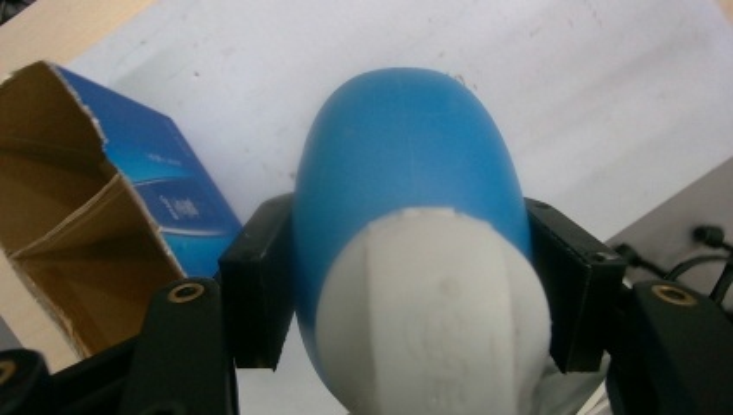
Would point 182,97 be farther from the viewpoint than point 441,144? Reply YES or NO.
YES.

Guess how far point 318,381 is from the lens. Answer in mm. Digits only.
425

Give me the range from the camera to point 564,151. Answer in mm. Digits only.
414

